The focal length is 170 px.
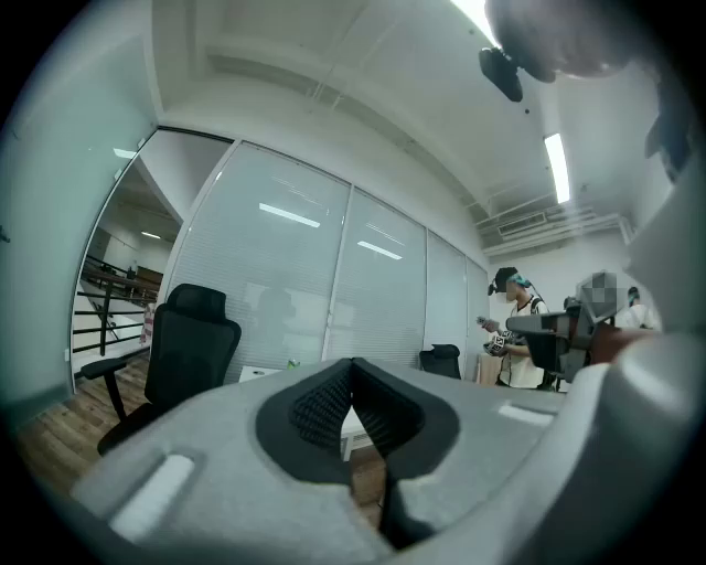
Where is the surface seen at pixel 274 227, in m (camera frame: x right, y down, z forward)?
(-0.549, -0.368, 1.057)

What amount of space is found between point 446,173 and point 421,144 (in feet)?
2.650

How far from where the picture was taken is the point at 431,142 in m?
1.723

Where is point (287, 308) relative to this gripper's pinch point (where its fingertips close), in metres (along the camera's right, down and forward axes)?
(-0.443, 0.126, 0.931)

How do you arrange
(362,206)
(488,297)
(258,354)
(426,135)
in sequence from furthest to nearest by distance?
(488,297) → (426,135) → (362,206) → (258,354)

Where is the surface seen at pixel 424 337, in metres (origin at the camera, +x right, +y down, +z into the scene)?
(0.749, 0.598, 1.650)

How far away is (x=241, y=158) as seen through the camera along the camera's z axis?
37.87 inches

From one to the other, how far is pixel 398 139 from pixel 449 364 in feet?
9.601

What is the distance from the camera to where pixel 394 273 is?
5.087 ft

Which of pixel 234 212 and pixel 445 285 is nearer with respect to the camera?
pixel 234 212

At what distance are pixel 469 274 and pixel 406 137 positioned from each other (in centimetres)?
231.8

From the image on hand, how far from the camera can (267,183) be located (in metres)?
1.059

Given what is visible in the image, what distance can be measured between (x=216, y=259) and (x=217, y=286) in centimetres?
16.4

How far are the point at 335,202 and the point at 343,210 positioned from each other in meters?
0.093

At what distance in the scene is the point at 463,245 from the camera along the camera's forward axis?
248.7 centimetres

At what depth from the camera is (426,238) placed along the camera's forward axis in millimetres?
1908

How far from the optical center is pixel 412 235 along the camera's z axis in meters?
1.776

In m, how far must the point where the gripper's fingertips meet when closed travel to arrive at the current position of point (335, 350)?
1.150

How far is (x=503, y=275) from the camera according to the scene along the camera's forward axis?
1038mm

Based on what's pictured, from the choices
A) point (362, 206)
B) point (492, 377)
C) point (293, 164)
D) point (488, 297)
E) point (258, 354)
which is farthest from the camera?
point (488, 297)

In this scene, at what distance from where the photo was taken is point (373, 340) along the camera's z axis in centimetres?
132.9

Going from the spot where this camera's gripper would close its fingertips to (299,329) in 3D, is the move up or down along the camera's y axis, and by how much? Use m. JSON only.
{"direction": "down", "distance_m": 0.270}

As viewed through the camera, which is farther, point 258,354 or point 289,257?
point 289,257

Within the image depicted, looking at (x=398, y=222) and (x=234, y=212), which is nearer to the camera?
(x=234, y=212)

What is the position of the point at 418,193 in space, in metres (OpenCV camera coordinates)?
(0.869, -1.177, 2.005)

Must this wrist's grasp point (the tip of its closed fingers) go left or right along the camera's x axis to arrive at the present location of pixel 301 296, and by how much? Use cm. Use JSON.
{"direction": "left", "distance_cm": 36.2}

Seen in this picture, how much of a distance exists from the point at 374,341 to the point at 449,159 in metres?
2.625
